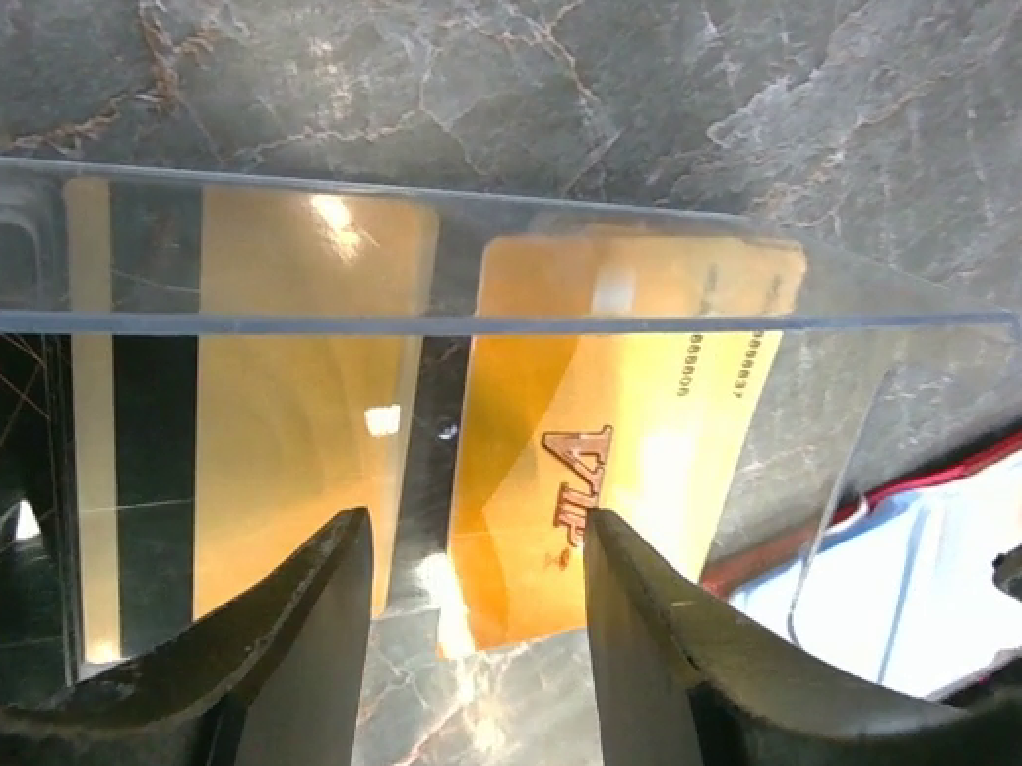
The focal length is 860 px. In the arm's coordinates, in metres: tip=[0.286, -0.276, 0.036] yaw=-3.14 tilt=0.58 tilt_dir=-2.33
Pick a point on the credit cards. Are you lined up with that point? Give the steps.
Credit cards: at (613, 444)
Going straight down, the gripper lands at: (449, 495)
Gap right in the image ≈ 0.033 m
Gap up in the image ≈ 0.005 m
Image right, in the arm's axes = (cos(yaw), sin(yaw)) = (cos(-3.14), sin(-3.14)) = (-1.000, -0.002)
Image up, in the arm's axes = (-sin(yaw), cos(yaw)) = (0.002, -1.000)
Move = gap right × image right + gap up × image up = 0.033 × (-1.000, -0.002) + 0.005 × (0.002, -1.000) = (-0.033, -0.005) m
Target = tip + move = (0.286, -0.276) + (-0.033, -0.005) = (0.253, -0.281) m
Distance to move = √((-0.033)² + (-0.005)²) = 0.033 m
Lined up (within 0.02 m)? 0.033 ≥ 0.02, so no
